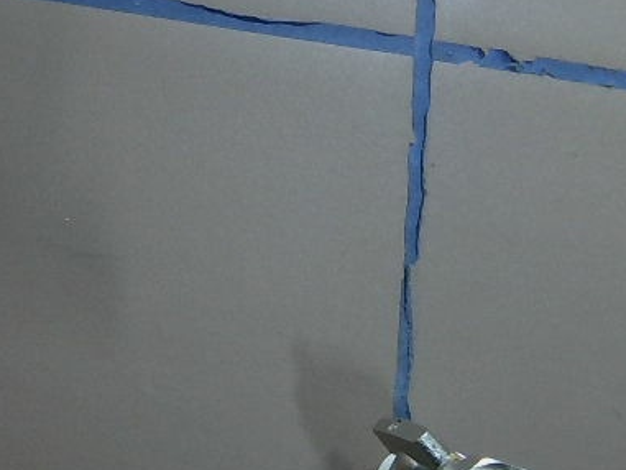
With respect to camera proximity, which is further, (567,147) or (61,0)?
(567,147)

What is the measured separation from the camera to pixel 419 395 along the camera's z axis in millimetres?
348

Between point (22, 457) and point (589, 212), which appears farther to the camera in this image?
point (589, 212)

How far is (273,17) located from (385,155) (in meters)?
0.082

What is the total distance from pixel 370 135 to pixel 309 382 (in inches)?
4.62

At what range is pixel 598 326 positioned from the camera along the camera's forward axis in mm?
375

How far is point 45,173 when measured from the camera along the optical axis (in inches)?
12.68

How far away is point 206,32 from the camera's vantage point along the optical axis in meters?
0.349

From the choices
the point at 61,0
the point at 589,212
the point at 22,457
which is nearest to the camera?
the point at 22,457

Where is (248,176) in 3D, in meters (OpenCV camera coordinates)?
(-0.029, -0.026, 0.344)

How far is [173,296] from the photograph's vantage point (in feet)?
1.075

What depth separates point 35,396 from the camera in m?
0.308

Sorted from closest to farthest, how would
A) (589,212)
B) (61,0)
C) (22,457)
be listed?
(22,457) < (61,0) < (589,212)

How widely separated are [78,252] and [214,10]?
0.413 feet

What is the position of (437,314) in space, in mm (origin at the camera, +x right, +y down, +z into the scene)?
(58, 37, 356)

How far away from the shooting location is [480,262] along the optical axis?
0.365 m

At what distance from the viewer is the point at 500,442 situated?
0.354m

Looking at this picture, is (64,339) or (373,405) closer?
(64,339)

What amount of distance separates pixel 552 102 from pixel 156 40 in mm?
194

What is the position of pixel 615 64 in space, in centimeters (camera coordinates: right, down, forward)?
(15.2, -8.5, 39.8)

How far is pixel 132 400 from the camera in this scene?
1.041 ft

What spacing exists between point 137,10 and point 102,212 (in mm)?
92

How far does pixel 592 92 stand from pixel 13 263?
287 mm
